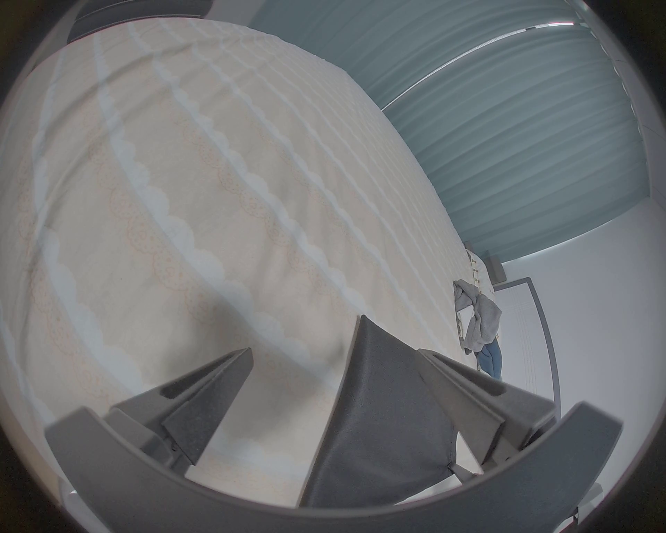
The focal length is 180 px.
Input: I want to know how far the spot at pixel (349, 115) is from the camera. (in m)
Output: 0.366 m.
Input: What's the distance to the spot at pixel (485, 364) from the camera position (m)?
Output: 0.522 m.
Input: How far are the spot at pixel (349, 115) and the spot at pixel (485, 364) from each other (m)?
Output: 0.968 m.
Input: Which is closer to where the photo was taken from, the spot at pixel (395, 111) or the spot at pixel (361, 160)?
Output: The spot at pixel (361, 160).
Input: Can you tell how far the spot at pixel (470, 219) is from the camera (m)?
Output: 1.252 m.
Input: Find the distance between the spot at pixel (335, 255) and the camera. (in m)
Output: 0.178 m.
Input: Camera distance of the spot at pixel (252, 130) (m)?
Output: 0.151 m.
